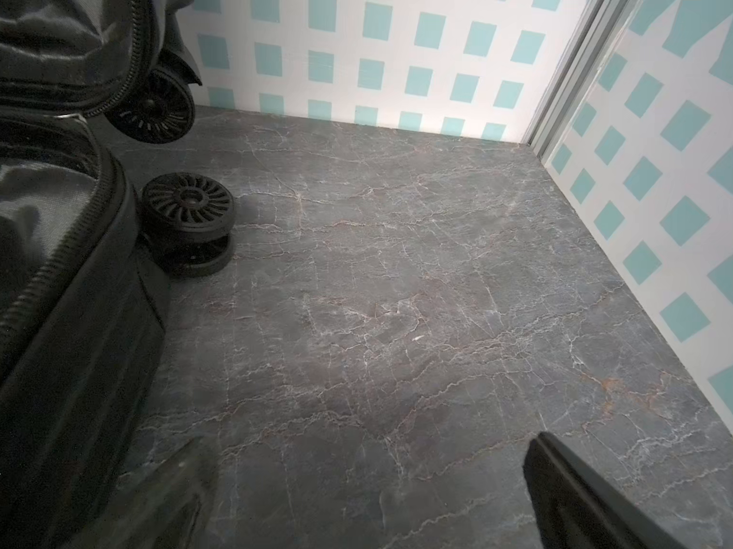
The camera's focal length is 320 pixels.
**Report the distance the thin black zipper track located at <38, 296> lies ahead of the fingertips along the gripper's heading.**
Roughly 2 centimeters.

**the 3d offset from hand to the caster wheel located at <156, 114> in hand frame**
14 centimeters left / 8 centimeters up / 16 centimeters forward.

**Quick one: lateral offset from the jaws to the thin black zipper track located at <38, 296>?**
10 centimeters left.

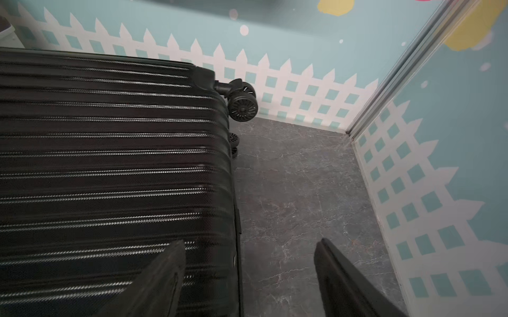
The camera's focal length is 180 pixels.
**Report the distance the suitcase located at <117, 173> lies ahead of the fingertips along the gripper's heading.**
Roughly 7 centimeters.

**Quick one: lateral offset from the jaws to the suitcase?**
12 centimeters left.

